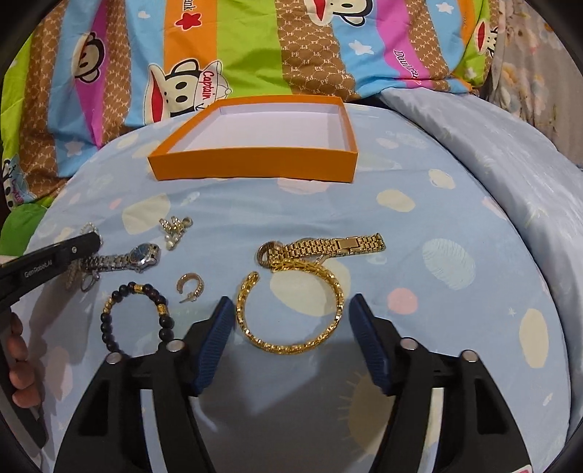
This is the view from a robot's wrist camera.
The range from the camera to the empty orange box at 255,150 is 177 mm.
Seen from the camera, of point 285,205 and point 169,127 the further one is point 169,127.
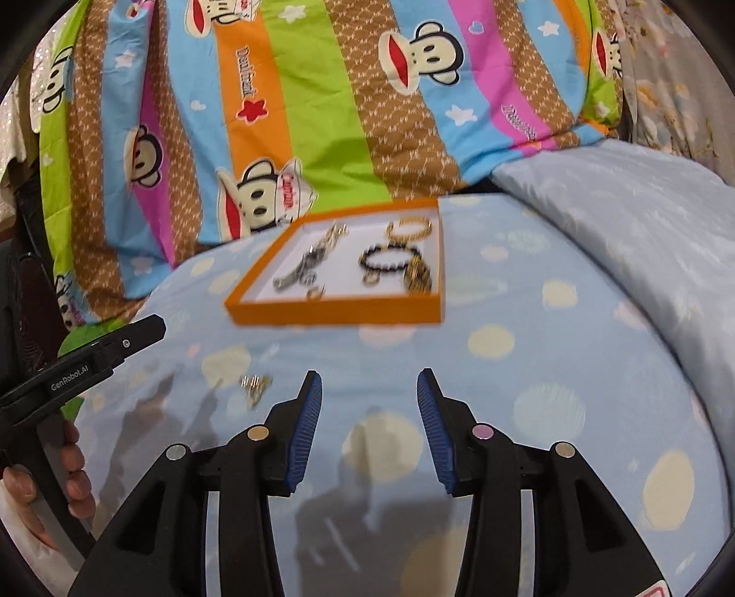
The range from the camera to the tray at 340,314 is 231 mm.
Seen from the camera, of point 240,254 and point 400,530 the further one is point 240,254.
